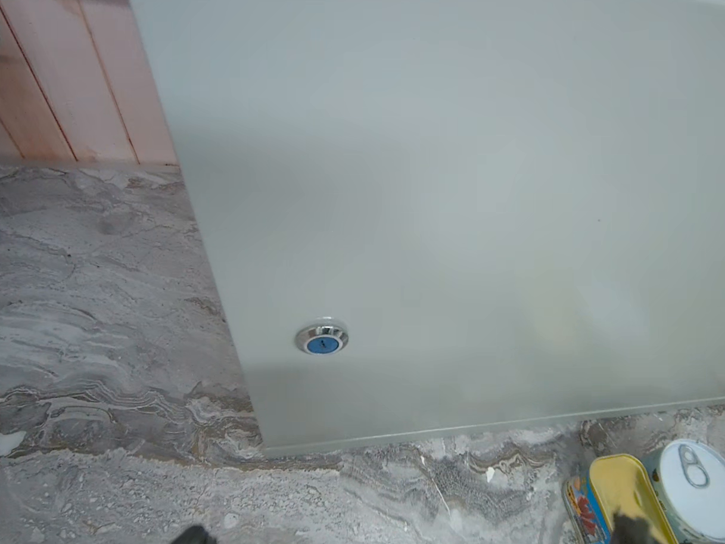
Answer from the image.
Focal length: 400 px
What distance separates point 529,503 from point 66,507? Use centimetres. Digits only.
36.2
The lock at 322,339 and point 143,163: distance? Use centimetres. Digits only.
46.1
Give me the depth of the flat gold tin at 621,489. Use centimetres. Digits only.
28.9
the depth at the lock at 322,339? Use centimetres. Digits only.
20.2
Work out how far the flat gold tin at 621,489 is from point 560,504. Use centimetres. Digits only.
5.6
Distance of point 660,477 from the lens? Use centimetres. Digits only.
28.4
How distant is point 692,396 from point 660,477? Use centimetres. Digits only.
12.9
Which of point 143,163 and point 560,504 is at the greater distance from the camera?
point 143,163
